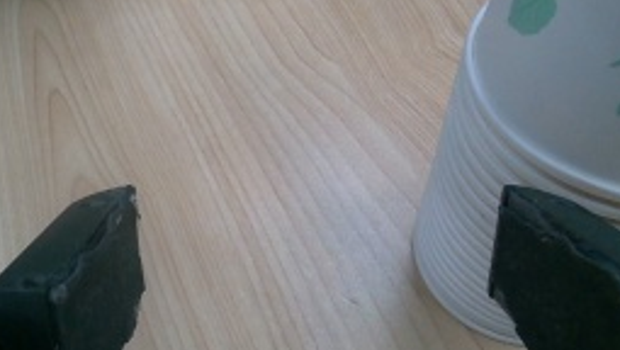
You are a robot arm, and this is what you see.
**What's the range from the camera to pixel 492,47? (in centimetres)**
Somewhere near 11.4 centimetres.

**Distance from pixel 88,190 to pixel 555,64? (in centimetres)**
18.8 centimetres

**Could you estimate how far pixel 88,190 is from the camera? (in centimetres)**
Pixel 88,190 sits about 22.1 centimetres away.

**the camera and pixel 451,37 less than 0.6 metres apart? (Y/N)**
Y

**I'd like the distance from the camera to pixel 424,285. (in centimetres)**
Pixel 424,285 sits about 19.3 centimetres away.

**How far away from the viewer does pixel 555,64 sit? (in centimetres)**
Estimated at 9.7 centimetres.

